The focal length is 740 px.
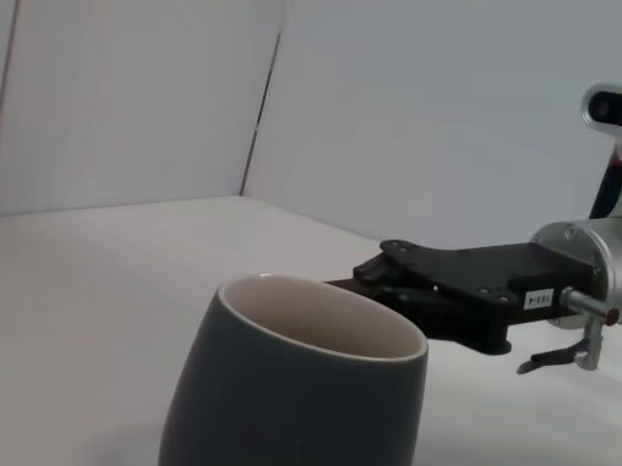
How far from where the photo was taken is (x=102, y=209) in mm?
698

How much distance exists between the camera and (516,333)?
0.644 metres

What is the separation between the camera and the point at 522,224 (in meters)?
0.803

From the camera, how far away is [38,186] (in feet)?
2.016

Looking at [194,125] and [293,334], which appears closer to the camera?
[293,334]

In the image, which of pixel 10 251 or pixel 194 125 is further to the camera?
pixel 194 125

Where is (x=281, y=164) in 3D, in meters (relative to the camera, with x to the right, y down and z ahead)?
(-0.037, -0.085, 0.925)

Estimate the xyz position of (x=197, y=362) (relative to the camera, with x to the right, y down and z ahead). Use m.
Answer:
(-0.039, 0.045, 0.260)

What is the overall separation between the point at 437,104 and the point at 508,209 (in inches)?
5.52

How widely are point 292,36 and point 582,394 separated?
554mm

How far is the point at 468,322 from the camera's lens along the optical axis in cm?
32.9

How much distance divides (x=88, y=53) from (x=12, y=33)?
8.0 cm

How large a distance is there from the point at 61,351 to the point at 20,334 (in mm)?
27

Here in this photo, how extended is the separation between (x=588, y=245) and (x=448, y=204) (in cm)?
47.3

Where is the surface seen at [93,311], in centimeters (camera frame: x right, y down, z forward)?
(-13.2, 4.8, 45.5)

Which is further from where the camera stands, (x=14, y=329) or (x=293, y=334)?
(x=14, y=329)

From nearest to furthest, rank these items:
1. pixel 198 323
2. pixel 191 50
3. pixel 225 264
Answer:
pixel 198 323 → pixel 225 264 → pixel 191 50

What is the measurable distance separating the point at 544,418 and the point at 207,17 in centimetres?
50.0

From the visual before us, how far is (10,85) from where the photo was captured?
1.821 ft

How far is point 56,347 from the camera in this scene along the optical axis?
393 millimetres

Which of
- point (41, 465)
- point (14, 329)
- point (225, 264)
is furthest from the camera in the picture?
point (225, 264)

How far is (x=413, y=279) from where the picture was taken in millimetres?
339

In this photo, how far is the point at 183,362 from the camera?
41.3 centimetres
